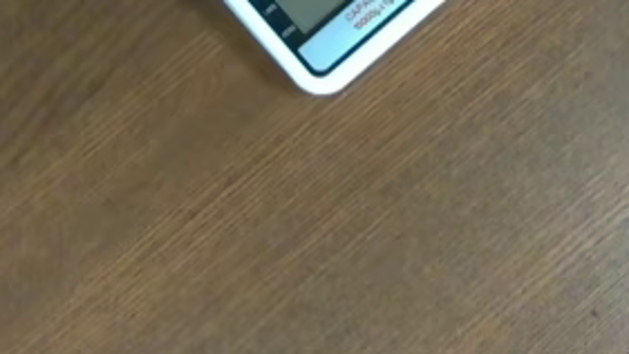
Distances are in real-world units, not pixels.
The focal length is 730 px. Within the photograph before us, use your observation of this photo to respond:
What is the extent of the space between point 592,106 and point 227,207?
0.474 feet

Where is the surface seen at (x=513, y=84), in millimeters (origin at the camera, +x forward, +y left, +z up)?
(279, -76, 36)

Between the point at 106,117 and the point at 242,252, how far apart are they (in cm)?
7.5

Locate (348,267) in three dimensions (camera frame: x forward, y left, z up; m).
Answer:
(0.279, -0.012, -0.034)

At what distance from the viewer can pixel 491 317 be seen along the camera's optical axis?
0.910 ft

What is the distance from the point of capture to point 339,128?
0.918ft

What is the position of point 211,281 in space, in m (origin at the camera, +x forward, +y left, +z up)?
(0.280, 0.039, -0.039)

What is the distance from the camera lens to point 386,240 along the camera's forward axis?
279mm

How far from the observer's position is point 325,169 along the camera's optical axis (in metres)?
0.280

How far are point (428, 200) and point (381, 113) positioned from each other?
3.8cm

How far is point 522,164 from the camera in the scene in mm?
278

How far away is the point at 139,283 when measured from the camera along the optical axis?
0.920 feet

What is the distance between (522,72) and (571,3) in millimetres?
34

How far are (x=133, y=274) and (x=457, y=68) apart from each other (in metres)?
0.147

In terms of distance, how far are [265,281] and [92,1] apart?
0.425ft

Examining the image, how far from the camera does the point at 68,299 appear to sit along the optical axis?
0.922 feet

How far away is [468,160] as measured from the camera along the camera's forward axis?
10.97 inches

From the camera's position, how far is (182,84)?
0.924ft
